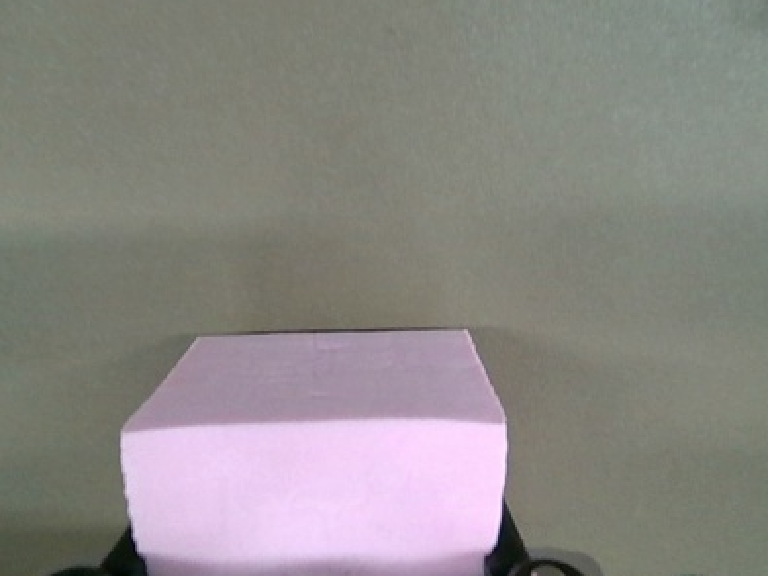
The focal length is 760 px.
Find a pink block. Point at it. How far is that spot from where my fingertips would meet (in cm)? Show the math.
Where the fingertips would meet: pixel (328, 506), depth ≈ 16.4 cm
Pink block: pixel (316, 477), depth ≈ 11.6 cm
Forward = object depth - fingertip depth = 11.6 - 16.4 = -4.8 cm
Right of the fingertips ≈ 0.1 cm
Down from the fingertips ≈ -2.2 cm
Distance = √(forward² + right² + down²) = √((-4.8)² + 0.1² + (-2.2)²) = 5.3 cm
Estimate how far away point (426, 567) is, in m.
0.120
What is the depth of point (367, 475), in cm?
11.6
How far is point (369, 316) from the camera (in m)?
0.187
